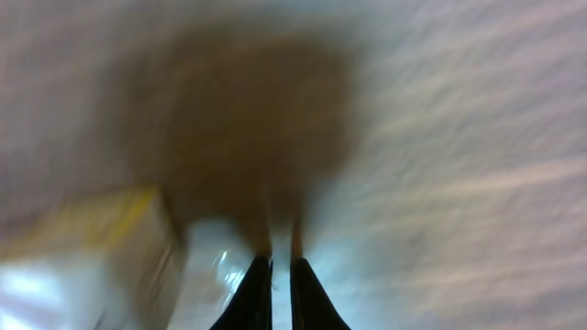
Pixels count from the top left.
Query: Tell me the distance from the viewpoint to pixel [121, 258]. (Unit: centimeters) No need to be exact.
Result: 10
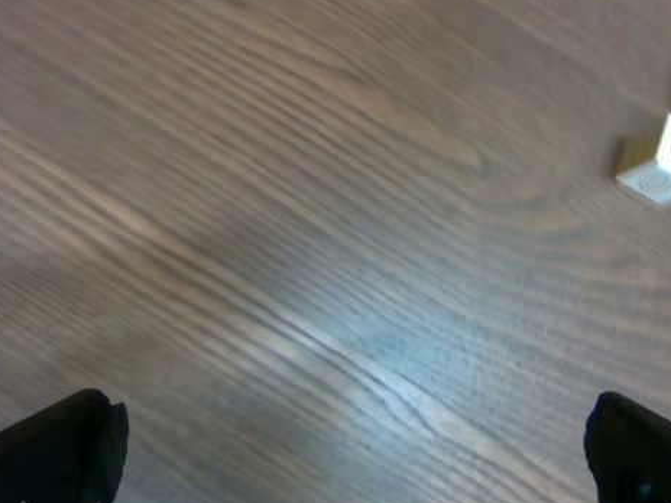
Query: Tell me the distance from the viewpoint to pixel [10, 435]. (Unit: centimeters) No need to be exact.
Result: 8
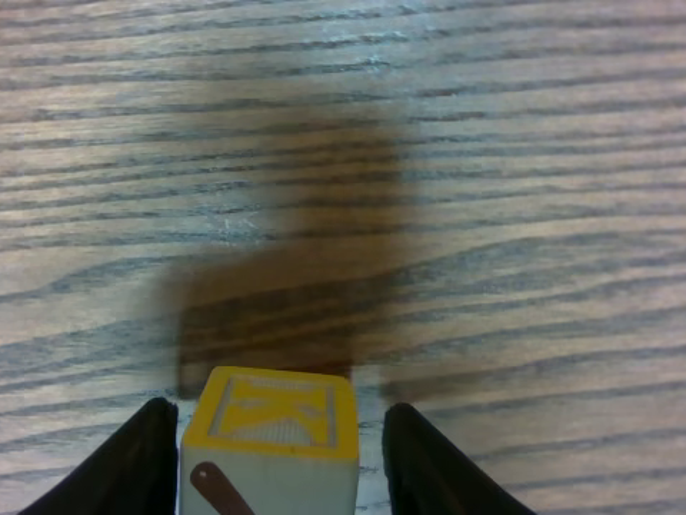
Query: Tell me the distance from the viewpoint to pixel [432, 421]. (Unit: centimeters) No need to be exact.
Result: 11
